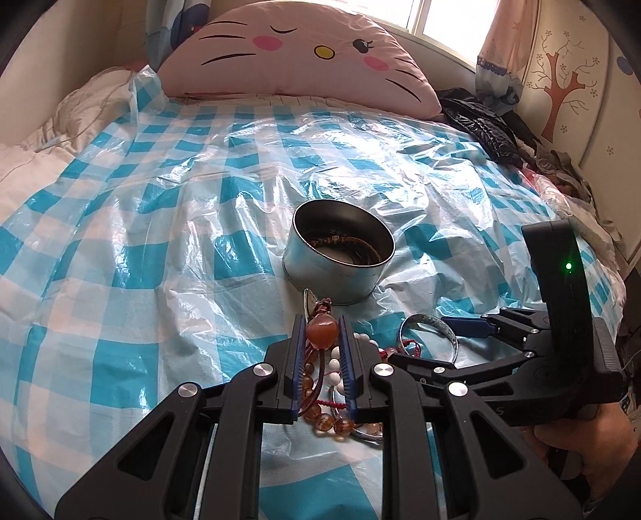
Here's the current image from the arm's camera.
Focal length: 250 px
**So how far away from us is the surface at (507, 187) in this picture in cm? A rough figure will do. Reply in plain English.**
It's roughly 55 cm from the lens.

**Compute the depth of the surface at (415, 354) in camera coordinates. [cm] A rough figure will do. Reply in plain English.**
Roughly 18 cm.

**I want the one farther from the camera, the surface at (207, 175) or the surface at (423, 149). Reply in plain English.**
Looks like the surface at (423, 149).

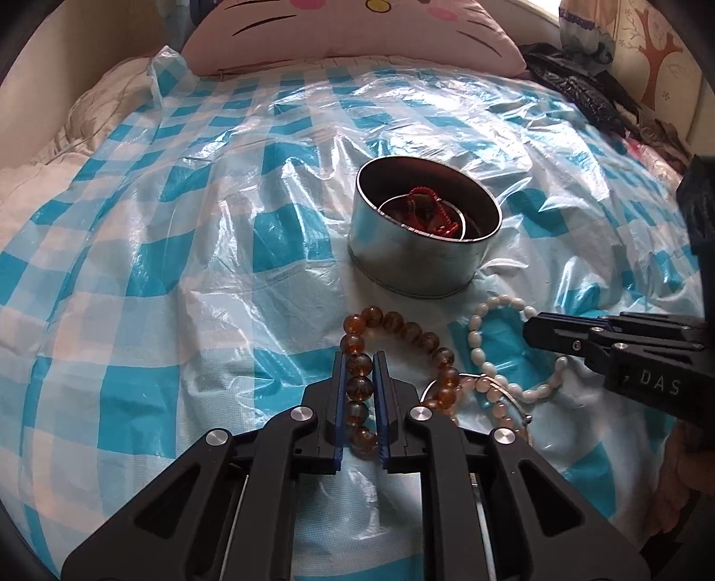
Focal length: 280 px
**So how far away from us is the surface at (471, 336) in this picture in cm? A rough figure will do. Reply in plain English.**
It's roughly 15 cm from the lens.

**Compute the depth of the surface at (398, 326) in camera coordinates. [cm] A rough figure will do. Reply in plain English.**
Roughly 14 cm.

**I want the one farther from the camera, the surface at (536, 164) or the surface at (369, 260). Reply in plain English.**
Looks like the surface at (536, 164).

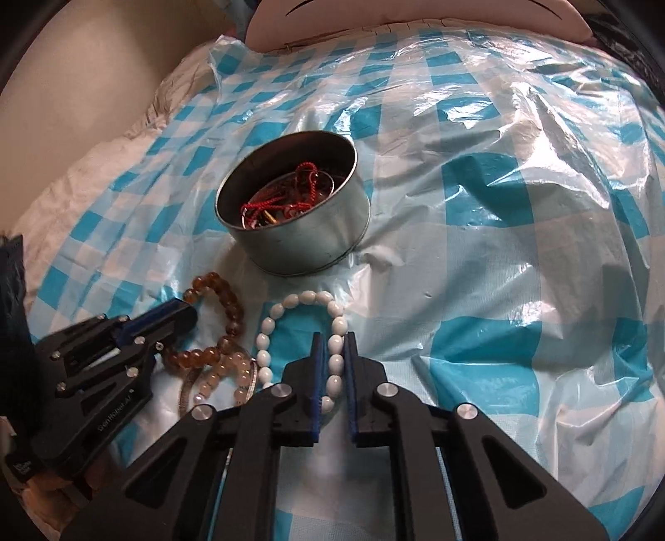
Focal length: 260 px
**So how far away from us is the surface at (194, 128) in this picture in cm? A rough figure will do. Reply in plain English.**
It's roughly 39 cm from the lens.

**Compute the depth of the surface at (255, 245) in camera coordinates. [cm] A rough figure will do. Reply in plain English.**
Roughly 14 cm.

**I want the one farther from the camera, the surface at (392, 192) or the surface at (492, 186). Reply in plain English.**
Looks like the surface at (392, 192).

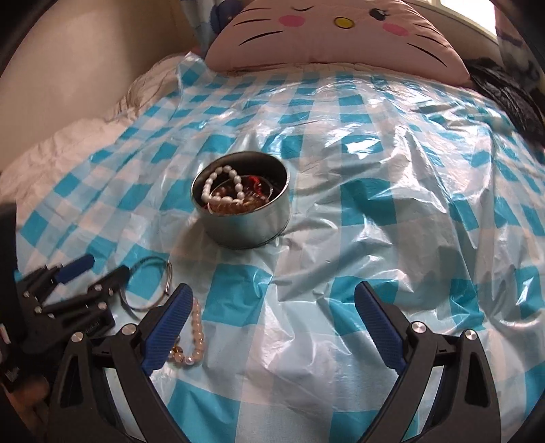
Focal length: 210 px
**So how far away from us is the surface at (144, 121) in this picture in cm? A rough figure will do. Reply in plain English.**
It's roughly 43 cm from the lens.

**Compute the depth of the surface at (361, 243) in camera coordinates. [cm] A rough figure will do. Reply in plain English.**
Roughly 17 cm.

**I want the one farther from the camera, the surface at (251, 226) or the surface at (248, 59). Reply in plain English.**
Looks like the surface at (248, 59).

